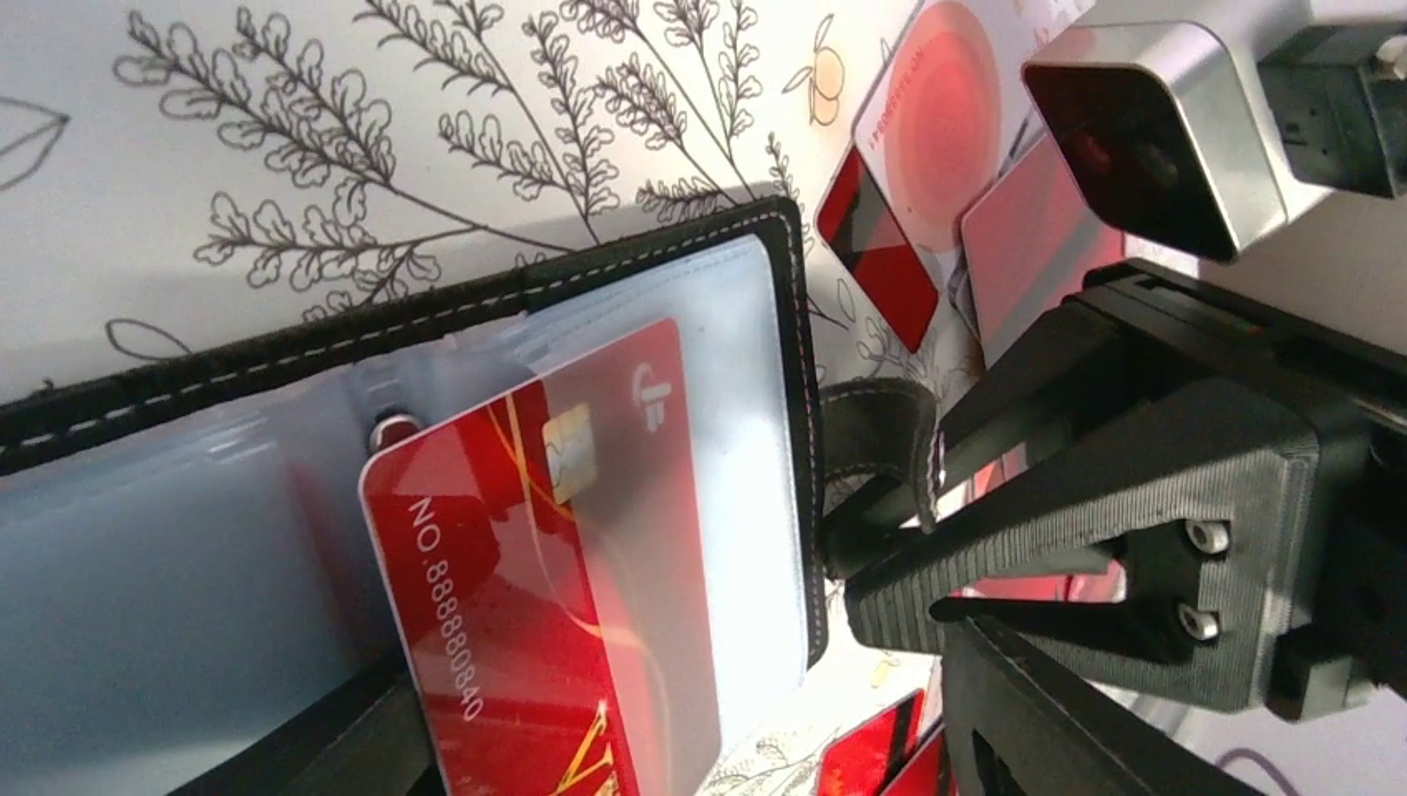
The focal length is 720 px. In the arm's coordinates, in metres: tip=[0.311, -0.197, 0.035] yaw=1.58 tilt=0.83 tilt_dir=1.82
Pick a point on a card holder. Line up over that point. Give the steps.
Card holder: at (188, 548)
Spot straight below the gripper: (629, 604)
Error right in the picture ≈ -0.050 m
Error up in the picture ≈ 0.024 m
Picture right, in the arm's axes = (cos(yaw), sin(yaw)) = (cos(1.58), sin(1.58)) = (-0.009, 1.000)
Picture up, in the arm's axes = (-sin(yaw), cos(yaw)) = (-1.000, -0.009)
Move = error right × picture right + error up × picture up = -0.050 × (-0.009, 1.000) + 0.024 × (-1.000, -0.009) = (-0.024, -0.050) m
Goal = tip + move = (0.311, -0.197) + (-0.024, -0.050) = (0.287, -0.247) m
Distance to move = √((-0.024)² + (-0.050)²) = 0.055 m
Lined up before the move (within 0.02 m)? 0.055 ≥ 0.02, so no
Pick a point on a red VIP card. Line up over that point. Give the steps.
Red VIP card: at (530, 501)
Spot straight below the gripper: (629, 604)
Error right in the picture ≈ -0.016 m
Error up in the picture ≈ 0.021 m
Picture right, in the arm's axes = (cos(yaw), sin(yaw)) = (cos(1.58), sin(1.58)) = (-0.009, 1.000)
Picture up, in the arm's axes = (-sin(yaw), cos(yaw)) = (-1.000, -0.009)
Move = error right × picture right + error up × picture up = -0.016 × (-0.009, 1.000) + 0.021 × (-1.000, -0.009) = (-0.021, -0.016) m
Goal = tip + move = (0.311, -0.197) + (-0.021, -0.016) = (0.290, -0.213) m
Distance to move = √((-0.021)² + (-0.016)²) = 0.026 m
Lined up before the move (within 0.02 m)? 0.026 ≥ 0.02, so no
